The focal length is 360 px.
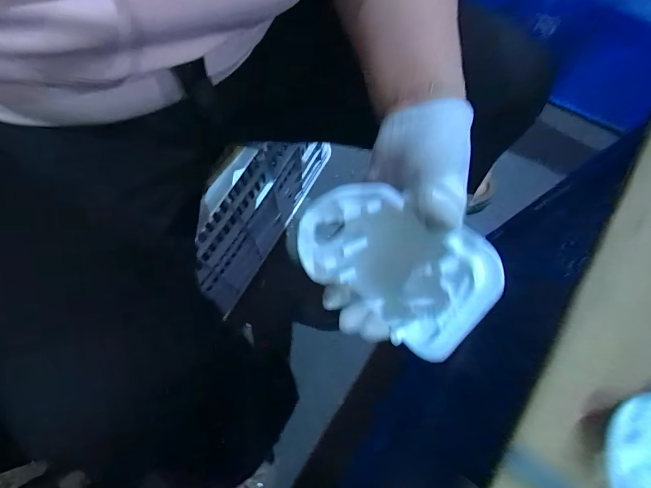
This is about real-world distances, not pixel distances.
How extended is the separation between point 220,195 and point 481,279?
14.23 inches

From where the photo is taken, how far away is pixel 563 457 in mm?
182

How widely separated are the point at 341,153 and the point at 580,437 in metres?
0.663

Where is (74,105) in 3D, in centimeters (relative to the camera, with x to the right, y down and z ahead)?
(-18.7, -10.3, 26.8)

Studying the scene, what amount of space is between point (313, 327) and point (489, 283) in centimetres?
59.4

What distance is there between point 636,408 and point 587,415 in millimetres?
22

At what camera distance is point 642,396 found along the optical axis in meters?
0.176

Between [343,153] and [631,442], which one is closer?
[631,442]

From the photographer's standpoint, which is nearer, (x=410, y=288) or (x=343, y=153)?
(x=410, y=288)

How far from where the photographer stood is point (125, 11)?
0.622 feet

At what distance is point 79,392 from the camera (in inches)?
24.90

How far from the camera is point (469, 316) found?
188 mm

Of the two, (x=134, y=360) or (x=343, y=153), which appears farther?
(x=343, y=153)

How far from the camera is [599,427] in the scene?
0.170 meters

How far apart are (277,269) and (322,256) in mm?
525

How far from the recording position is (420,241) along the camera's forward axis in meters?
0.197

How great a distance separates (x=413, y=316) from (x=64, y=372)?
2.238ft

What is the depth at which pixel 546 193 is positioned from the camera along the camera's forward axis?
0.523 metres

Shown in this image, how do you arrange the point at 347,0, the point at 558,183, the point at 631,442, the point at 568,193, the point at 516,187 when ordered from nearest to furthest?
the point at 631,442, the point at 347,0, the point at 568,193, the point at 558,183, the point at 516,187

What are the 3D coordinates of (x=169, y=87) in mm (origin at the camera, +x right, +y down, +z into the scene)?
(-123, -123, 283)

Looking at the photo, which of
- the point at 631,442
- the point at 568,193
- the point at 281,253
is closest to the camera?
the point at 631,442

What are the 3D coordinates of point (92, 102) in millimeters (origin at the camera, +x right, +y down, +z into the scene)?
(-176, -107, 271)

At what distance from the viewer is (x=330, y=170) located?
2.586 ft
